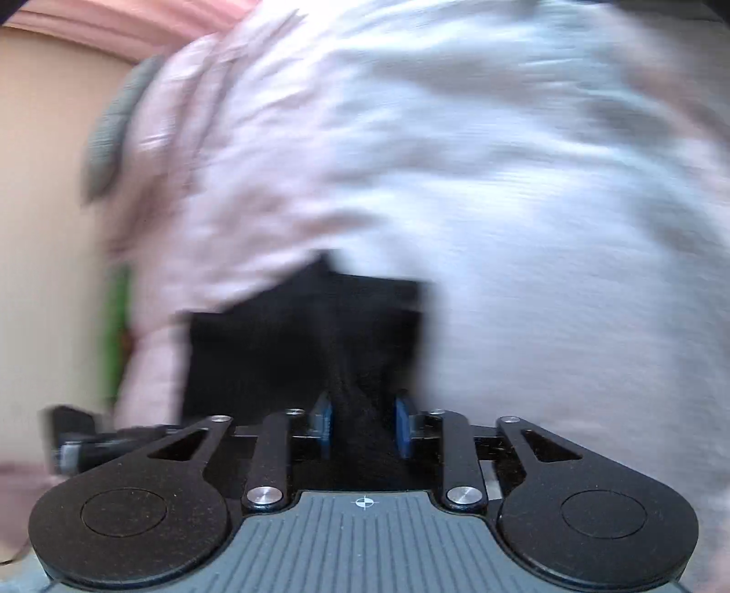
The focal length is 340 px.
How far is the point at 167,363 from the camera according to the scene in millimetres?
499

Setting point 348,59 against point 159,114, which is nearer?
point 348,59

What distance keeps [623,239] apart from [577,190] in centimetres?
3.5

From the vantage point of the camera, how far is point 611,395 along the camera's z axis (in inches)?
4.53

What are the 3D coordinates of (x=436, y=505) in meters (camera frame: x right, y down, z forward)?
(0.013, 0.036, 0.057)

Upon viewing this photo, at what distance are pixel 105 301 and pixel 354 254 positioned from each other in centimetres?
123.7

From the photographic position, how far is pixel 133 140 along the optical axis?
0.517 metres

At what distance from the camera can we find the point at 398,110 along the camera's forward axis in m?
0.236

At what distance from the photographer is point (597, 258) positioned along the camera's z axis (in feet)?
0.416

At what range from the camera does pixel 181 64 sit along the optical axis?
1.831 feet

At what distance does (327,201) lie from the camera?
27.1 centimetres

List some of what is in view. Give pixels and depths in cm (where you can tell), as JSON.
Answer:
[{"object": "pale sheet", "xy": [548, 228], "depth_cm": 14.4}, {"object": "pink blanket", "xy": [205, 205], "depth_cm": 47.5}, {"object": "black garment", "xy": [297, 347]}]

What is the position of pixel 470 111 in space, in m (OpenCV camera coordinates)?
(0.070, -0.137, 0.192)

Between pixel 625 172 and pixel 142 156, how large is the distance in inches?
29.67

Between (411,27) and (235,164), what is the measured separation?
0.305 meters

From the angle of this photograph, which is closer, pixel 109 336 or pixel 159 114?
pixel 159 114

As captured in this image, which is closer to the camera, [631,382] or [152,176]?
[631,382]

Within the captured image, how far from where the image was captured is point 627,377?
0.366 feet
